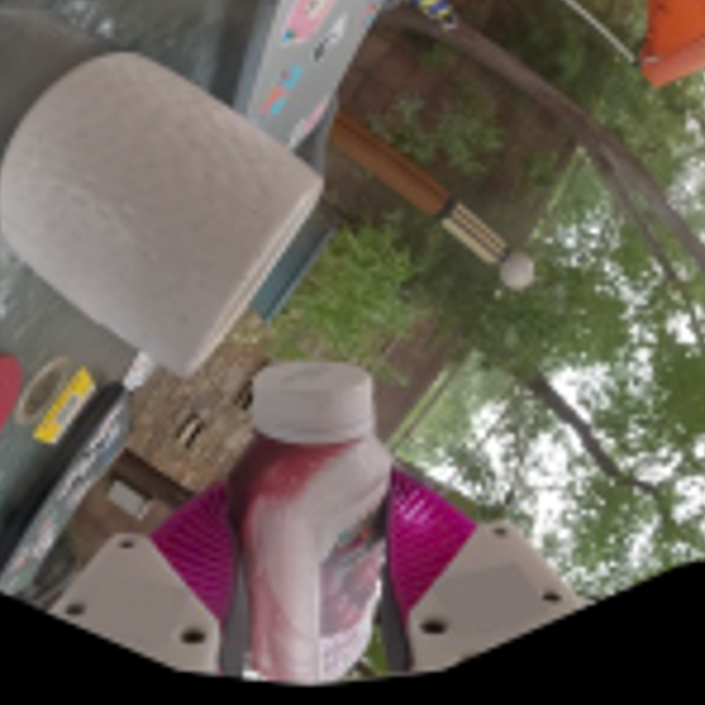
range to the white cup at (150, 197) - 9.6 centimetres
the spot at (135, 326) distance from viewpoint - 11.1 centimetres
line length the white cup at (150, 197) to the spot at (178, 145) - 1.9 centimetres
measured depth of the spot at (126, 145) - 9.3 centimetres
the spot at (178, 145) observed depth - 10.0 centimetres
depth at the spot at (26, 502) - 31.9 centimetres
